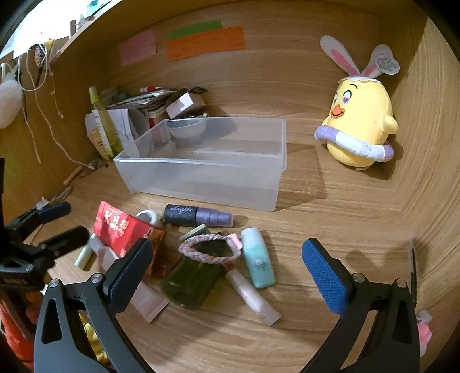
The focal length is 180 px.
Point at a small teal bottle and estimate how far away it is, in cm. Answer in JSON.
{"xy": [258, 262], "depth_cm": 16.8}
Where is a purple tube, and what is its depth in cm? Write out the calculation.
Location: (176, 214)
Opposite edges: (163, 214), (233, 219)
Apparent span = √((233 − 163)² + (219 − 214)²) = 70 px
Actual span ≈ 9.0 cm
Distance from the camera = focal length × actual span / apparent span = 180 × 9.0 / 70 = 23.1 cm
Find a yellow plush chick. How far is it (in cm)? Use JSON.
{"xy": [361, 109], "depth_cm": 19.9}
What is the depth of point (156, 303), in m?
0.15
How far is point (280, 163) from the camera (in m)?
0.19
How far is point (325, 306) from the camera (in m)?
0.13
